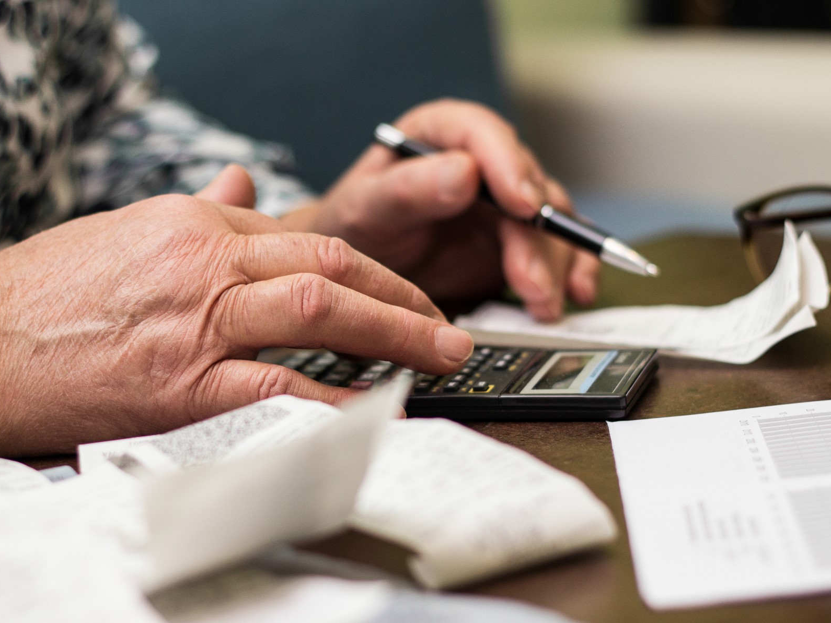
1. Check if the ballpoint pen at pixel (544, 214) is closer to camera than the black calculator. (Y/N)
N
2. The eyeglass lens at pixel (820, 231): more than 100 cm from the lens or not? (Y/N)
N
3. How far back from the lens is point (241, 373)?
46.0 cm
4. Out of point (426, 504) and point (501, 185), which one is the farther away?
Point (501, 185)
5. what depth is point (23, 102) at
61.4 cm
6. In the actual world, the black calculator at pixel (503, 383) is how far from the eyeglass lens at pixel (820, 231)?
20.0 cm
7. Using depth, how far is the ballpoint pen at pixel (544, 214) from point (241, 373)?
19.1 cm
